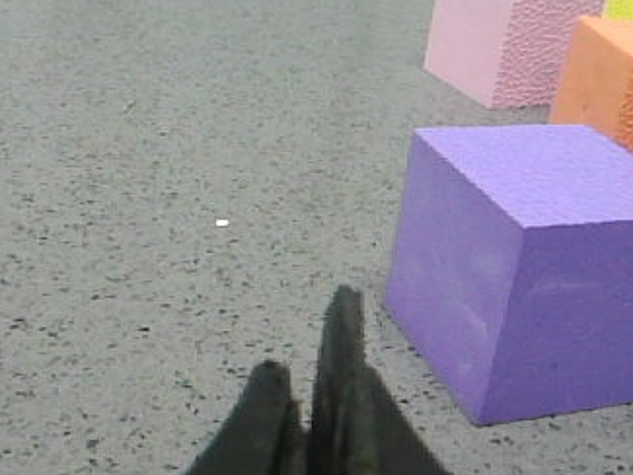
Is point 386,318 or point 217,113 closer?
point 386,318

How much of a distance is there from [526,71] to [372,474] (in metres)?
0.41

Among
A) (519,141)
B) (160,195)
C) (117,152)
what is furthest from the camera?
(117,152)

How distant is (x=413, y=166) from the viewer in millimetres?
272

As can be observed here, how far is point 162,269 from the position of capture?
0.984 ft

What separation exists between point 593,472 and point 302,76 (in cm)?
29.4

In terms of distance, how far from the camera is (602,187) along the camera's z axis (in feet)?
0.82

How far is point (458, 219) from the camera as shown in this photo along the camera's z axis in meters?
0.25

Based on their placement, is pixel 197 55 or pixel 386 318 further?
pixel 197 55

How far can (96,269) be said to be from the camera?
0.968ft

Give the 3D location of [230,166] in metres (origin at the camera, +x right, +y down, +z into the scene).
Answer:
(-0.034, -0.028, 0.377)

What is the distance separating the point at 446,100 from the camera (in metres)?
0.48

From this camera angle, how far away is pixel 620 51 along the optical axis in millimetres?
377

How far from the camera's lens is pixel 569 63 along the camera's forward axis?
42.2cm

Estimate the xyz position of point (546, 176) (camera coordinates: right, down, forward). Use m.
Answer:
(0.061, -0.016, 0.252)

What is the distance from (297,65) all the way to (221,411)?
297 mm

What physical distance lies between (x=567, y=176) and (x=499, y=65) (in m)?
0.23

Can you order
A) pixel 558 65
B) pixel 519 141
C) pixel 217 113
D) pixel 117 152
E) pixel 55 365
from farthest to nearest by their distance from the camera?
pixel 558 65
pixel 217 113
pixel 117 152
pixel 519 141
pixel 55 365

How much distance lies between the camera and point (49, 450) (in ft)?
0.73

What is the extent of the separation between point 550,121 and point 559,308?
0.717 ft

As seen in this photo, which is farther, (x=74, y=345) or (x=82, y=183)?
(x=82, y=183)

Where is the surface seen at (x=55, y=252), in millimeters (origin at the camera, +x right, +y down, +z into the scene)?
(-82, 5, 301)

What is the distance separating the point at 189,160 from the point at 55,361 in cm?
14.0
